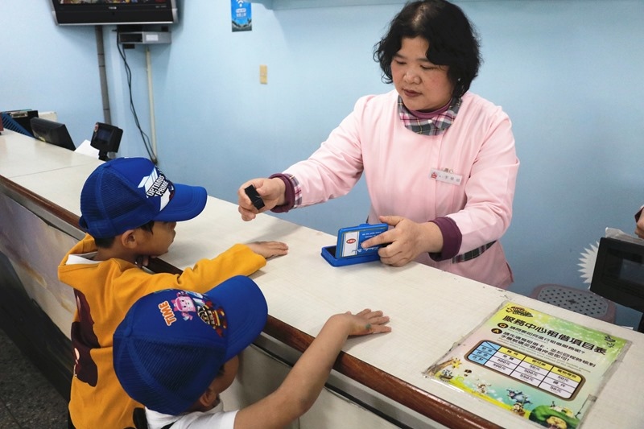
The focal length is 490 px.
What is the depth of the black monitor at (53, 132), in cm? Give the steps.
Endpoints: (30, 119), (75, 149)
True span ≈ 26.3 cm
Span in the image = √((75 − 30)² + (149 − 119)²) = 54 px
Distance = focal length × true span ÷ span in the image = 490 × 26.3 ÷ 54 = 238.6 cm
